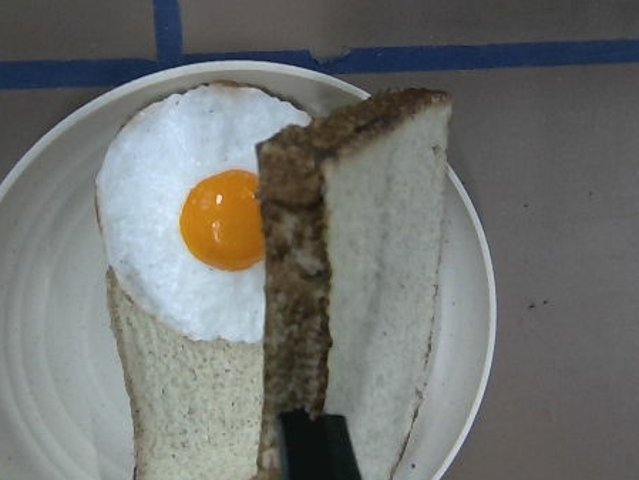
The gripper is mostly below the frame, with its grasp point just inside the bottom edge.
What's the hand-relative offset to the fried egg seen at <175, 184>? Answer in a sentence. Travel 42 mm to the left, 63 mm up and 71 mm forward.
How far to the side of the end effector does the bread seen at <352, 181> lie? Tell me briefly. Around 8 mm to the right.
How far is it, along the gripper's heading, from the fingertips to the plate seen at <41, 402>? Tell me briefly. Something like 83 mm.
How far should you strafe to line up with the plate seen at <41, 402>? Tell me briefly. Approximately 94 mm to the left.
